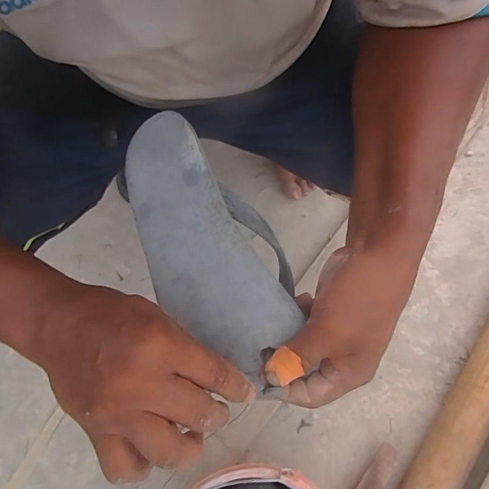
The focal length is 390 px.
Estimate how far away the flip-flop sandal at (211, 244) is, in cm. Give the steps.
Edges: (133, 135), (292, 337)
Real span: about 21.1 cm
Span in pixels = sqrt((292 - 133)^2 + (337 - 135)^2) = 257 px
Depth = focal length * real span / span in pixels = 390 * 21.1 / 257 = 32.0 cm
